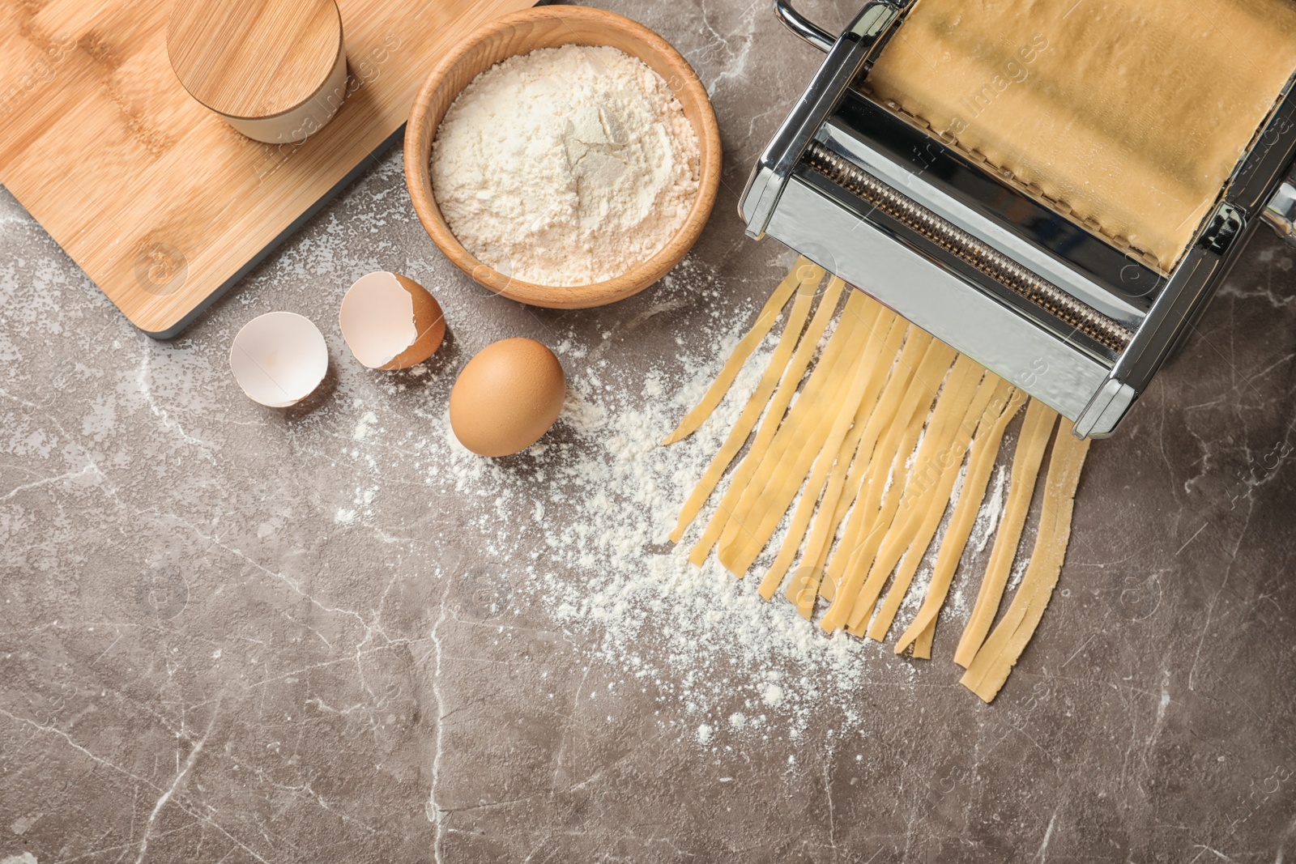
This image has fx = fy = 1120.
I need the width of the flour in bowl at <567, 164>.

About 118 mm

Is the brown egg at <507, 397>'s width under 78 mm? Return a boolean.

True

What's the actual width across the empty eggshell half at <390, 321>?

About 44 mm

